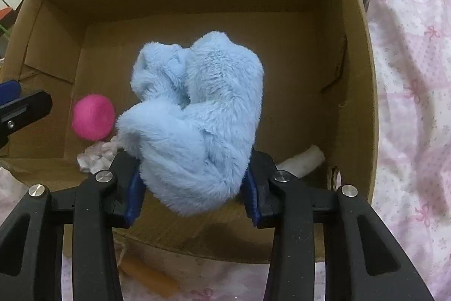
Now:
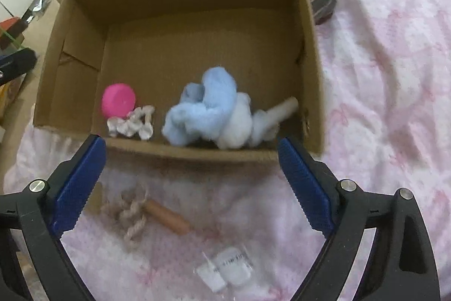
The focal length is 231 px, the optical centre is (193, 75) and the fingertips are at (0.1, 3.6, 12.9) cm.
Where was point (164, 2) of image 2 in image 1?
[154, 1]
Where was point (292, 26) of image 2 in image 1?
[322, 40]
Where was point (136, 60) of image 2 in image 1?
[117, 74]
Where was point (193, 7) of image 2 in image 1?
[191, 8]
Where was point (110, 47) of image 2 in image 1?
[86, 55]
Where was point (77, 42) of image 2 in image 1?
[44, 50]
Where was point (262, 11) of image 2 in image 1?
[281, 18]
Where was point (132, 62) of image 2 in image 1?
[111, 75]
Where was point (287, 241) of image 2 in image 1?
out of view
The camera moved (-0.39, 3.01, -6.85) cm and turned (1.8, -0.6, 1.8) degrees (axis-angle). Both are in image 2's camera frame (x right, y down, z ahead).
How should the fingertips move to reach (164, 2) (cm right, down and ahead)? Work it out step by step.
Same point in image 1: (154, 1)
Lens distortion: small
Without the rotation = (154, 1) rotated by (-1.8, 0.6, -1.8) degrees = (155, 10)
Parallax in x = 155 - 164 = -9 px, too small to triangulate
Depth by eye: about 28.8 cm
Right of the camera: about -3.8 cm
Down from the camera: about -9.5 cm
Offset = (right, down, depth) - fingertips = (-3.8, -9.5, 28.8) - (0.1, 3.6, 12.9) = (-3.9, -13.1, 15.9) cm
Between the fingers? no
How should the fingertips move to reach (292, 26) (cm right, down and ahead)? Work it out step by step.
Same point in image 1: (322, 40)
Lens distortion: too large to triangulate
Depth by eye: about 24.7 cm
Right of the camera: about 11.5 cm
Down from the camera: about -5.6 cm
Offset = (right, down, depth) - fingertips = (11.5, -5.6, 24.7) - (0.1, 3.6, 12.9) = (11.4, -9.2, 11.8) cm
Between the fingers? no
